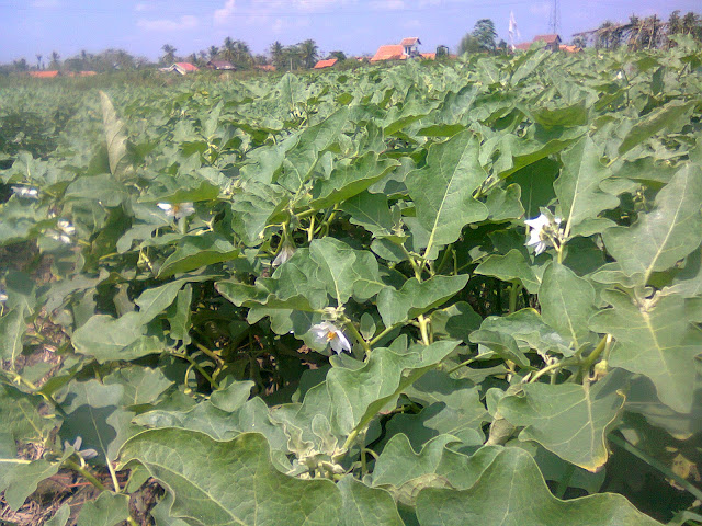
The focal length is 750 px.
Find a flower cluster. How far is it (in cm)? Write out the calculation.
Location: (544, 232)
Opposite edges: (532, 246), (558, 217)
Size in pixels = √((558 − 532)² + (246 − 217)²) = 39 px
True size ≈ 5.2 cm
Distance = focal length × true size / size in pixels = 750 × 5.2 / 39 = 100.0 cm
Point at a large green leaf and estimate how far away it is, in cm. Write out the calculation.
Location: (449, 189)
Opposite edges: (429, 253), (461, 133)
Size in pixels = √((461 − 429)² + (253 − 133)²) = 124 px
True size ≈ 17.2 cm
Distance = focal length × true size / size in pixels = 750 × 17.2 / 124 = 104.0 cm
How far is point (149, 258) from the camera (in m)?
1.311
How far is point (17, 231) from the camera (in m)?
1.285
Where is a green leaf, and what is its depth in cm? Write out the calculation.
Location: (378, 382)
Opposite edges: (331, 410), (456, 342)
Size in pixels = √((456 − 331)² + (410 − 342)²) = 142 px
True size ≈ 15.2 cm
Distance = focal length × true size / size in pixels = 750 × 15.2 / 142 = 80.3 cm
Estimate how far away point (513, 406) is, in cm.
75.1
